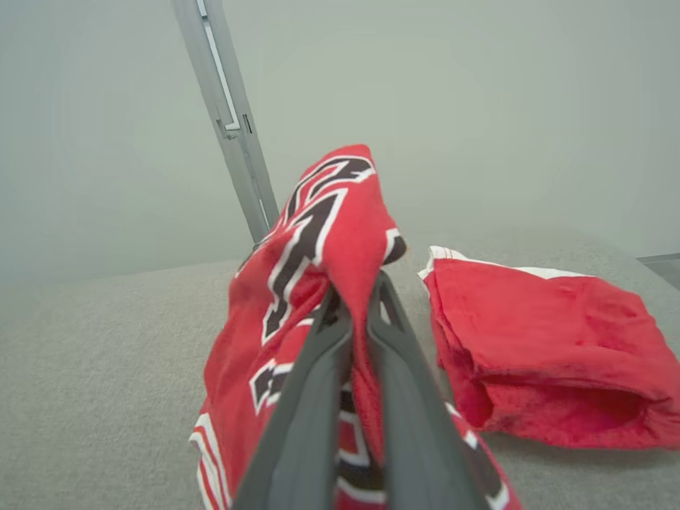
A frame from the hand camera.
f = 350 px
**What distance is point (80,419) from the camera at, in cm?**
approx. 27.4 centimetres

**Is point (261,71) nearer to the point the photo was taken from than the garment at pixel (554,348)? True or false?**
false

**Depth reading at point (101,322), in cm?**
approx. 37.6 centimetres

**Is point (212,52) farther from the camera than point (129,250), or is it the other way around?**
point (129,250)

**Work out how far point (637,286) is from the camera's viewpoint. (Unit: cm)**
approx. 32.7 centimetres

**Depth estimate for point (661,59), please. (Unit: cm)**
approx. 52.3 centimetres

